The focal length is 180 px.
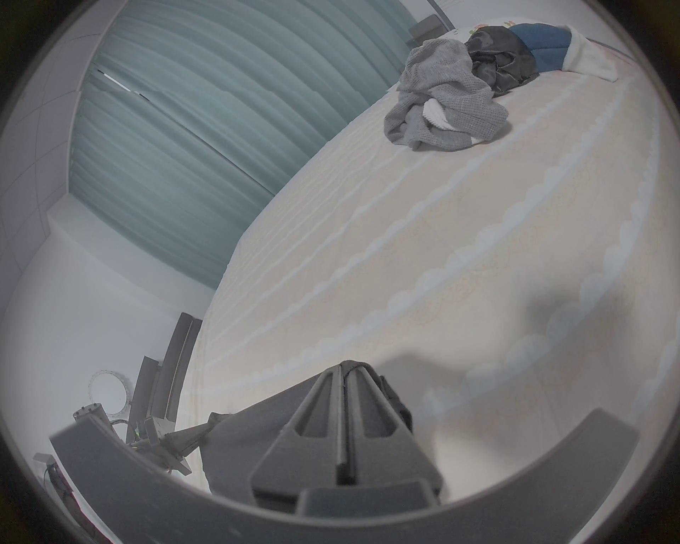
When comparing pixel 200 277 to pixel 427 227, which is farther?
pixel 200 277

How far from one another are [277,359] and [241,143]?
1.498 m

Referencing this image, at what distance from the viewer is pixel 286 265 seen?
0.337 meters

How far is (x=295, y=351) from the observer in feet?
0.650

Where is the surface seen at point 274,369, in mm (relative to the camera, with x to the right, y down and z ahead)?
(-83, 122, 208)

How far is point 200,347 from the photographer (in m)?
0.574

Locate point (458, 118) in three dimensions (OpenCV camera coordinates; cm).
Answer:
(13.4, -17.4, 14.7)

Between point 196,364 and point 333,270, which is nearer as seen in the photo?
point 333,270

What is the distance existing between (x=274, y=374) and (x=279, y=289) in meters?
0.144

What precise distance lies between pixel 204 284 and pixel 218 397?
94.02 inches

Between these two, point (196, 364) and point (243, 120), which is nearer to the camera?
point (196, 364)

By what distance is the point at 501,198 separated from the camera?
0.114 metres

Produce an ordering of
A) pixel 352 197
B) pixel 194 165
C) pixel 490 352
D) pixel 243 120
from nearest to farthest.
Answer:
pixel 490 352, pixel 352 197, pixel 243 120, pixel 194 165

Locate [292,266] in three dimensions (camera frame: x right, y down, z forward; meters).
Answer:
(-0.083, -0.011, 0.317)

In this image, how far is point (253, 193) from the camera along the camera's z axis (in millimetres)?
1370

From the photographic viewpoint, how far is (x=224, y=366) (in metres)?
0.329

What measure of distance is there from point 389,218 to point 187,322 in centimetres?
249.0

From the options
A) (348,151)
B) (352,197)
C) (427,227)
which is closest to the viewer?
(427,227)

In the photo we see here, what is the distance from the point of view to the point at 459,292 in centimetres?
11.2

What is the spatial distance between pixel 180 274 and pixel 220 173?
1.509 meters

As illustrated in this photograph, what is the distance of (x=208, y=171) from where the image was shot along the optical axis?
3.804ft

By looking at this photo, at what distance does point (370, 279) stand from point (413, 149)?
8.66 inches

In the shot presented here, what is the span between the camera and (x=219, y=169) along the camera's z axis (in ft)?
3.850
